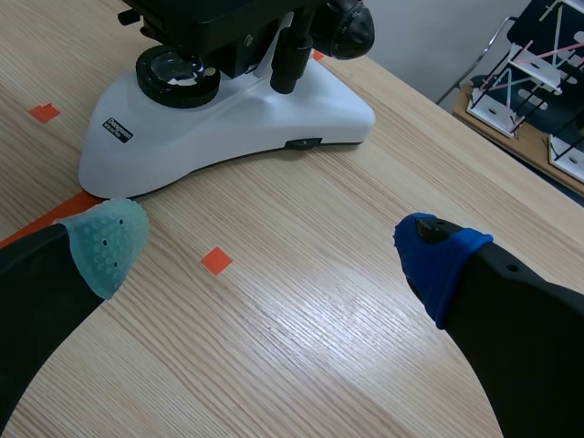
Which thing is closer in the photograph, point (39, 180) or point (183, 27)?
point (183, 27)

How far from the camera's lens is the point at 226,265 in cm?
30.4

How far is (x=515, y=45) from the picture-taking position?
99.9cm

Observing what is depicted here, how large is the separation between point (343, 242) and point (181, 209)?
15.5 cm

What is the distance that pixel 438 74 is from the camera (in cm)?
138.7

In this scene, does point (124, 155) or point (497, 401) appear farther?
point (124, 155)

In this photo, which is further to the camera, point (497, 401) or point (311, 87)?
point (311, 87)

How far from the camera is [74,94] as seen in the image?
1.136 feet

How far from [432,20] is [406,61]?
6.49 inches

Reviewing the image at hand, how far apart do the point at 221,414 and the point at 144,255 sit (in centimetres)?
13.4

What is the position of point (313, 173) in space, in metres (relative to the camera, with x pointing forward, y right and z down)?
(0.384, 0.017, -0.046)

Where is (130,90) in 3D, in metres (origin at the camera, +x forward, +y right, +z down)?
(0.282, -0.134, -0.101)

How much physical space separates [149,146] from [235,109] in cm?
7.8

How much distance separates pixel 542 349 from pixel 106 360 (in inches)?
10.25

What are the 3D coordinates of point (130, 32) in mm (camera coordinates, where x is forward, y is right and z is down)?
(413, -196, -217)

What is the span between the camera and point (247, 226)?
0.329 metres

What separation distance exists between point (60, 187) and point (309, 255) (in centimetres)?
22.1

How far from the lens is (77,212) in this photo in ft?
0.944

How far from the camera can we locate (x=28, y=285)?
7.9 cm

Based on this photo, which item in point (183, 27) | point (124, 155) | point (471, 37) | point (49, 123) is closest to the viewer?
point (183, 27)

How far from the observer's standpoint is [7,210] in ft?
0.897

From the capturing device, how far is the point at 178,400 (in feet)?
0.799

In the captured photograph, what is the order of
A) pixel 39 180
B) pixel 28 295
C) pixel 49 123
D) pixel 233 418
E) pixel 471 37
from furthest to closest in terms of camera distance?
1. pixel 471 37
2. pixel 49 123
3. pixel 39 180
4. pixel 233 418
5. pixel 28 295
